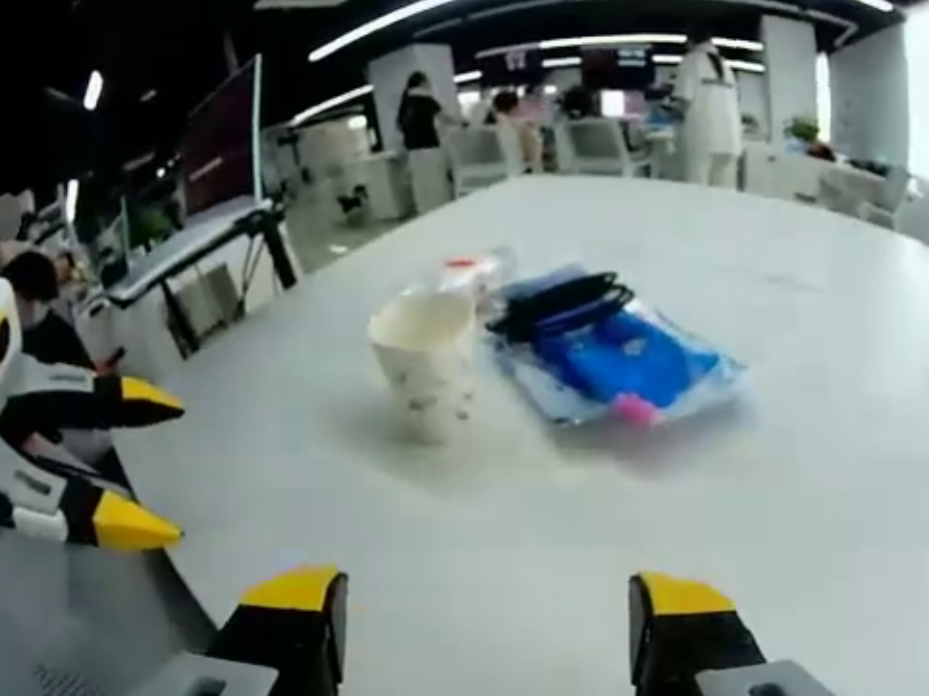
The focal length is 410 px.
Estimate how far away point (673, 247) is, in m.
0.503
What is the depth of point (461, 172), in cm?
277.4
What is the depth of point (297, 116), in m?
4.096
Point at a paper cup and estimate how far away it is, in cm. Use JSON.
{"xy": [423, 334], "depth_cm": 28.0}
